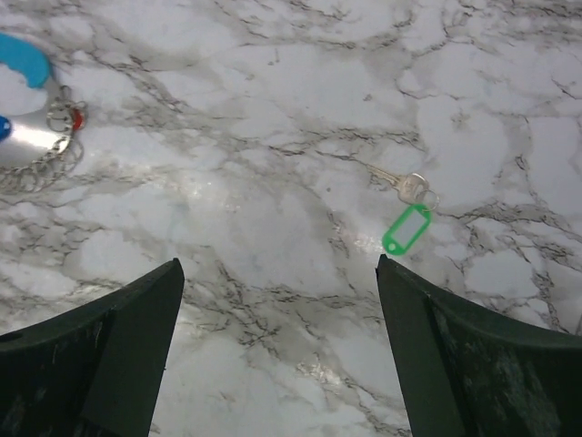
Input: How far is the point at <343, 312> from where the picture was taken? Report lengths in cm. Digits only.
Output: 29.7
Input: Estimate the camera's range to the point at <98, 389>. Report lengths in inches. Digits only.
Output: 3.4
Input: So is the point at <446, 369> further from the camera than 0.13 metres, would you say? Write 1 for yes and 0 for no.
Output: 0
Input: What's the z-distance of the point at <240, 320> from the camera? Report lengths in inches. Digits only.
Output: 11.9
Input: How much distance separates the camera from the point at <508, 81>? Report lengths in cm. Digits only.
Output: 29.5
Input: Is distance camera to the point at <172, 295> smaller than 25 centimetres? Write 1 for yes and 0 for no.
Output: 1
